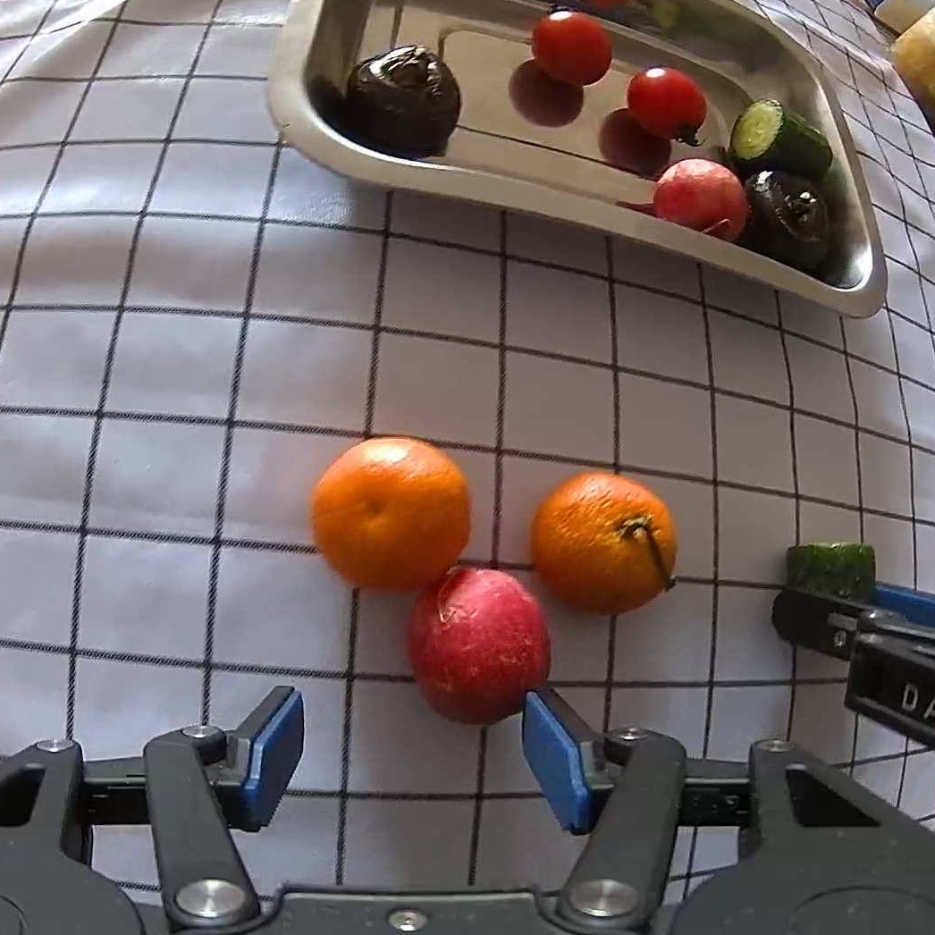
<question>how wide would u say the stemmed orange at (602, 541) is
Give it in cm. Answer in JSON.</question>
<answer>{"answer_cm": 4.3}</answer>
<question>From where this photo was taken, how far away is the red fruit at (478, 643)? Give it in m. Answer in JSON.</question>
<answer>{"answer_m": 0.162}</answer>
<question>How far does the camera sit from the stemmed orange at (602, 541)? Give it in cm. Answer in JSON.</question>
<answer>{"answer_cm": 17.7}</answer>
